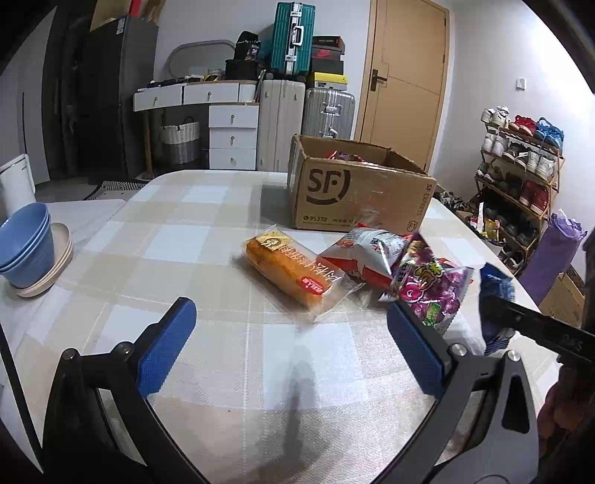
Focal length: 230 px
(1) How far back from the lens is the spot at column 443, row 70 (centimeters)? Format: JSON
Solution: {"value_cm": 189.6}
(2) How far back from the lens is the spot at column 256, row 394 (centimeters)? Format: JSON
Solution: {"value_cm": 14.7}
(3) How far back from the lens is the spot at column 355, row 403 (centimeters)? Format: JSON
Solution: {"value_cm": 14.4}
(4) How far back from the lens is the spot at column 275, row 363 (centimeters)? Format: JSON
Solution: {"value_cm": 17.4}
